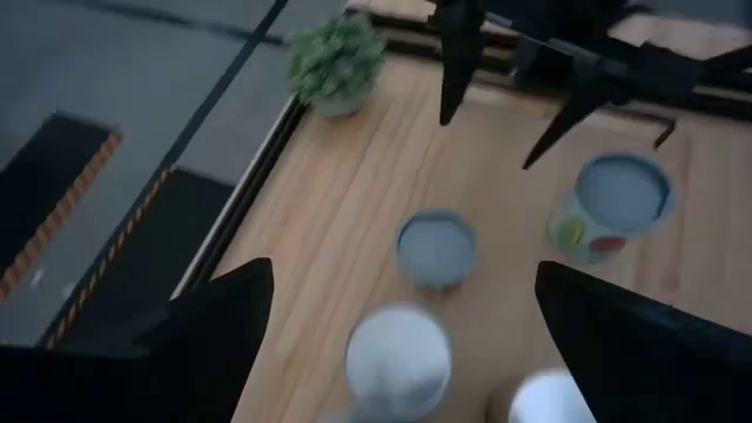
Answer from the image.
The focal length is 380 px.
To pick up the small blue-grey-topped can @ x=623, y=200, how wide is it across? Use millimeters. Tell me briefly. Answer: Just about 59 mm.
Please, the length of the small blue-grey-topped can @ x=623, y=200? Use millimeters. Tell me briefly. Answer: Maybe 99 mm.
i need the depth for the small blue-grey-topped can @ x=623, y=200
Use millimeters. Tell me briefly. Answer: That's 278 mm.
